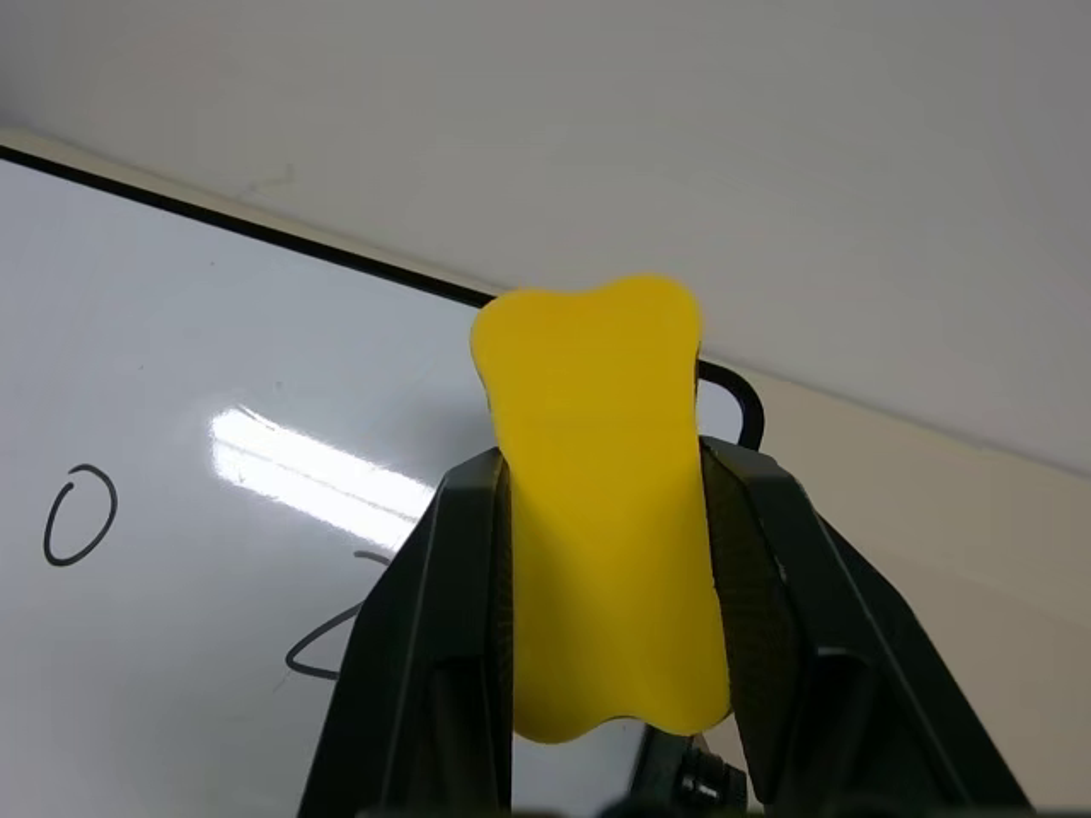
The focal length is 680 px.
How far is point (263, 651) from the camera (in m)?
0.149
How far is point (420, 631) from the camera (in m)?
0.064
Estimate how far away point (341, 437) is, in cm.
16.6
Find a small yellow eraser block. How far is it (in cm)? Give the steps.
Pixel: (599, 512)
Endpoints: (582, 292), (625, 717)
Size in the image = √((625 − 582)² + (717 − 292)²) = 427 px
Actual size ≈ 6.3 cm
Depth = focal length × actual size / size in the image = 680 × 6.3 / 427 = 10.0 cm
